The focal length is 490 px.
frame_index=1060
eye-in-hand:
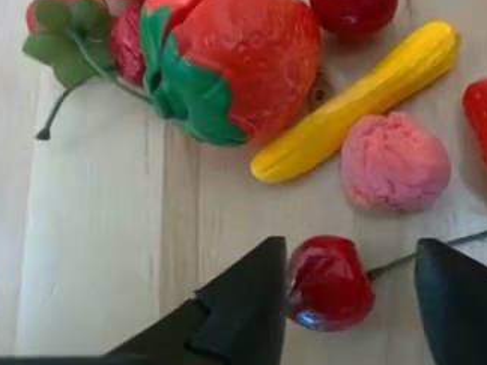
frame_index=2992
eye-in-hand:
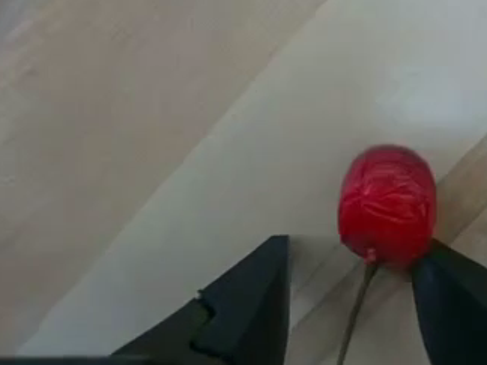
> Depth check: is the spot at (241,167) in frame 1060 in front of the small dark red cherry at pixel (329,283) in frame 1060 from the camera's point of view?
no
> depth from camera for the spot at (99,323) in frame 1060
0.146 meters
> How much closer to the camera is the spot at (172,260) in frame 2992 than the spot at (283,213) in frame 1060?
0.020 meters
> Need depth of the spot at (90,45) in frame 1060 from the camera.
0.148 meters
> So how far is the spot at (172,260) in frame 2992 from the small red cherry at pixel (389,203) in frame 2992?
0.053 meters
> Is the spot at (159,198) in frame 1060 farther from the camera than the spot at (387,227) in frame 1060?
yes
